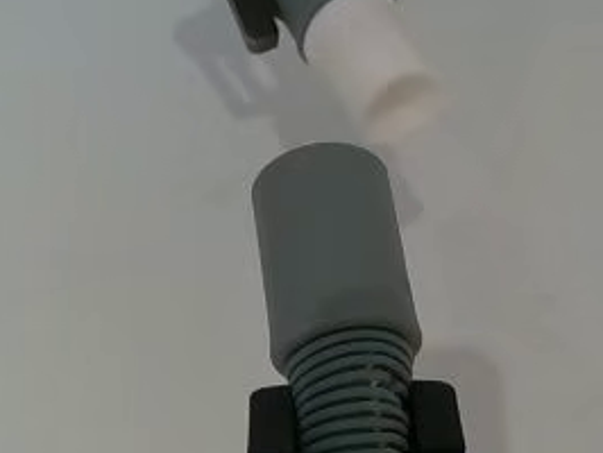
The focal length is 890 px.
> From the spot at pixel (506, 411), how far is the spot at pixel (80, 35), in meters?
roughly 0.235 m
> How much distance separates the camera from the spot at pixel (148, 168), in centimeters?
roughly 34.1 cm
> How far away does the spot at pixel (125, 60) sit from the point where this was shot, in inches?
roughly 14.8 in
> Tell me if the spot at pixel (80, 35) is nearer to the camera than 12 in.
nope
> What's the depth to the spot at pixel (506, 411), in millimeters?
roughly 271 mm
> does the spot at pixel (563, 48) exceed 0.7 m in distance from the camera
nope
